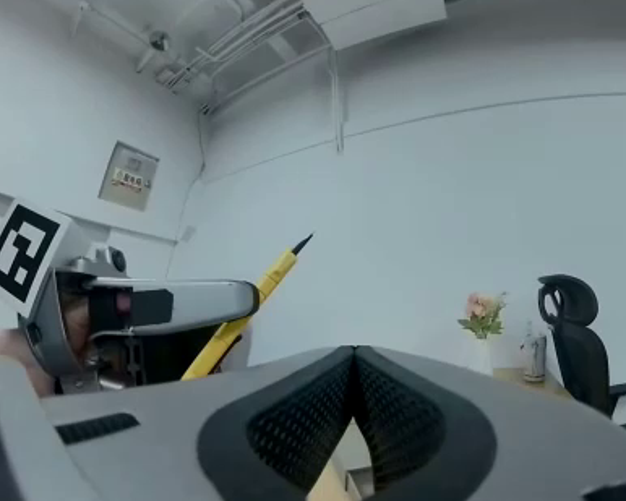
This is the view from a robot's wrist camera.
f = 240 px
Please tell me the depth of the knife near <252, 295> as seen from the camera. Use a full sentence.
The camera is separated from the knife near <252, 295> by 17.4 cm.
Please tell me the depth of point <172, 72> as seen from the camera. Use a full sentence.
The camera is separated from point <172, 72> by 202.4 cm.
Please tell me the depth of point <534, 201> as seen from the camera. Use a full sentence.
The camera is separated from point <534, 201> by 84.9 cm.
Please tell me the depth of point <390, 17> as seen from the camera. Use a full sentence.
The camera is separated from point <390, 17> by 114.9 cm.
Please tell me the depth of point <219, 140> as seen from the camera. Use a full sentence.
The camera is separated from point <219, 140> by 249.5 cm.
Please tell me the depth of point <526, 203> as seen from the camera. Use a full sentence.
The camera is separated from point <526, 203> by 87.2 cm.
